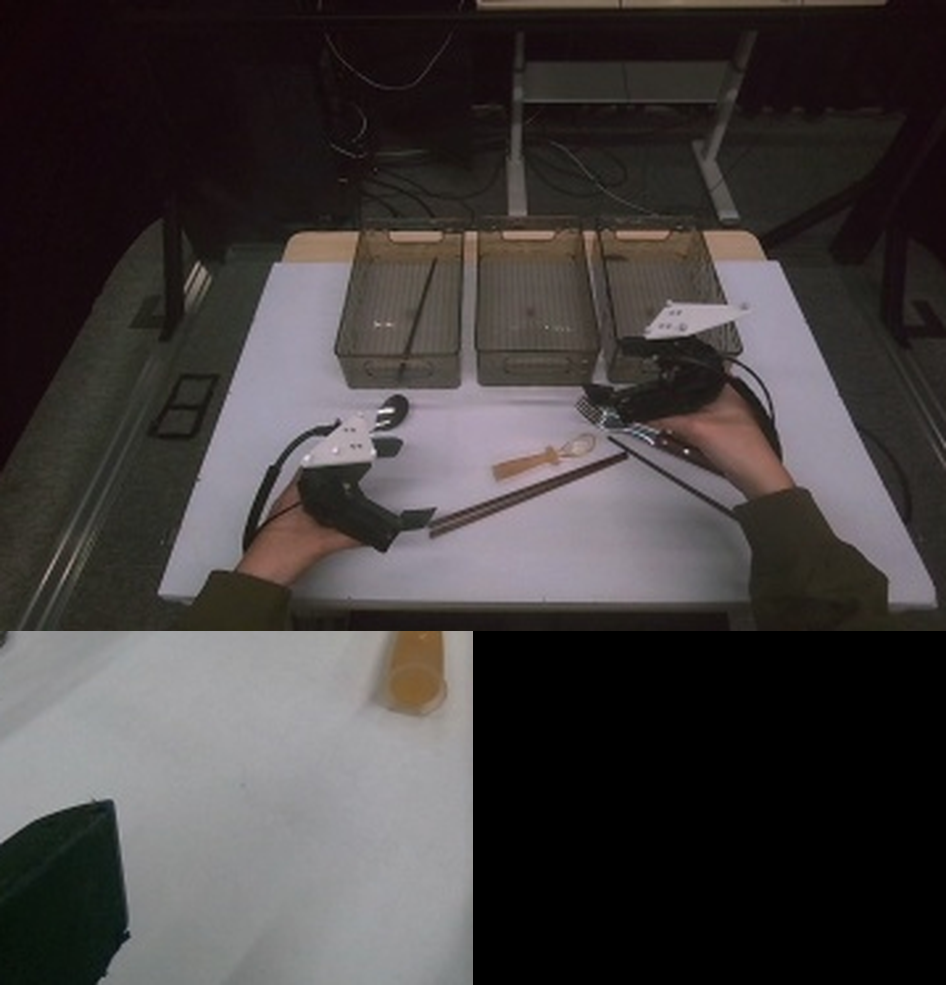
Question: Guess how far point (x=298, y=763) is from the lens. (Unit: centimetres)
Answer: 16.7 cm

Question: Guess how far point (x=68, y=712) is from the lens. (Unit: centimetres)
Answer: 18.1 cm

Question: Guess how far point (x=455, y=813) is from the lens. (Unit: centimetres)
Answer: 15.6 cm

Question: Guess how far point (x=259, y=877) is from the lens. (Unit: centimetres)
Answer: 14.6 cm

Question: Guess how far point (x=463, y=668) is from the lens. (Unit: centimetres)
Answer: 19.3 cm

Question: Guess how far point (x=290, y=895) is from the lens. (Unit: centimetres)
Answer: 14.2 cm

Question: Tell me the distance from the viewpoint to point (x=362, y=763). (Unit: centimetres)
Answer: 16.7 cm

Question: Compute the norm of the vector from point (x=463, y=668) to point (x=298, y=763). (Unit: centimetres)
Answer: 7.9 cm

